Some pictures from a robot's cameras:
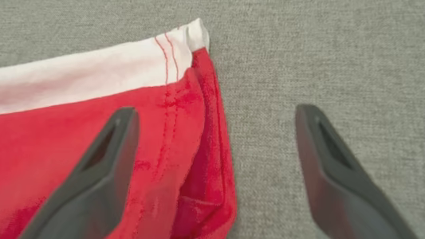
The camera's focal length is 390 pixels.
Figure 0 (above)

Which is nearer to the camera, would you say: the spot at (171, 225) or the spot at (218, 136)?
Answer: That would be the spot at (171, 225).
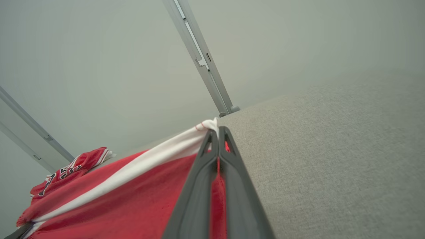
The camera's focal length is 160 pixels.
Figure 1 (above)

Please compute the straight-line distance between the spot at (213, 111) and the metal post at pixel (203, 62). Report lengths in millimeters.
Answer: Around 227 mm.
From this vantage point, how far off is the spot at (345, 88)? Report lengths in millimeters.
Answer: Depth: 327 mm.
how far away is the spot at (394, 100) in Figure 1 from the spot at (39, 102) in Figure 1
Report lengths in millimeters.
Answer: Best guess: 1328 mm.
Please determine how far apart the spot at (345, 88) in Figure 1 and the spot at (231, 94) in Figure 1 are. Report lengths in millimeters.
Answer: Straight line: 460 mm.
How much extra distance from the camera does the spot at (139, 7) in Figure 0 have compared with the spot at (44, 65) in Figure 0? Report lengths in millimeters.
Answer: Approximately 41 mm.
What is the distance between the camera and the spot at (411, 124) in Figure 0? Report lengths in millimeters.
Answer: The spot at (411, 124) in Figure 0 sits about 147 mm away.
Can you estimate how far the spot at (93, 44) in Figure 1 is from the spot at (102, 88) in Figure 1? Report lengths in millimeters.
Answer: Estimated: 194 mm.
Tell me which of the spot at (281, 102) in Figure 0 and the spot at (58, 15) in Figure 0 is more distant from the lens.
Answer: The spot at (58, 15) in Figure 0 is the more distant one.
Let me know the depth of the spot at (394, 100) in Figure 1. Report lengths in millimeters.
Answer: Its depth is about 248 mm.
